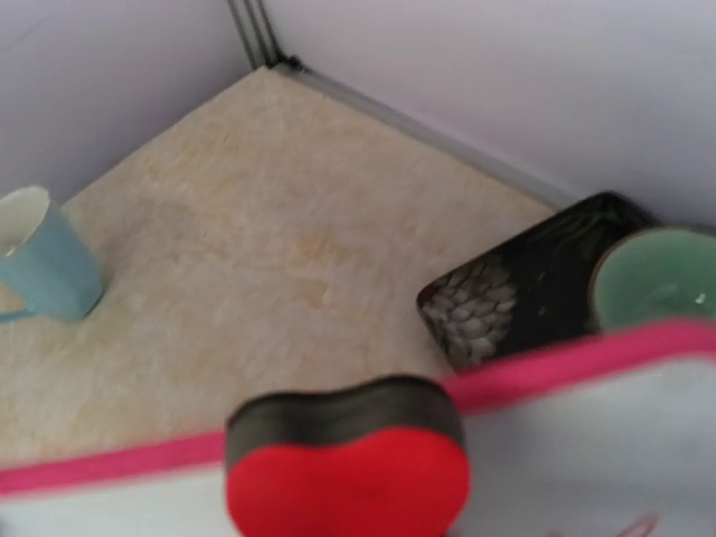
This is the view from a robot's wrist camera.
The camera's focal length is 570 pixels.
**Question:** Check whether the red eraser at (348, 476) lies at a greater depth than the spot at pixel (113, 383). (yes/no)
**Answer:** No

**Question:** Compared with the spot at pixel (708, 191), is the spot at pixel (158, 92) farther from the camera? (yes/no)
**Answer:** Yes

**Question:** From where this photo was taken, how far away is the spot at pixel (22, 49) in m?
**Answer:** 0.549 m

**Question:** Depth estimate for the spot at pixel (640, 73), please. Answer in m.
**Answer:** 0.358 m

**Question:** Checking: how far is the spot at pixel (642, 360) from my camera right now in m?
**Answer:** 0.092 m

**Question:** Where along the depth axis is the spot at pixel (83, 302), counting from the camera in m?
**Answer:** 0.487 m

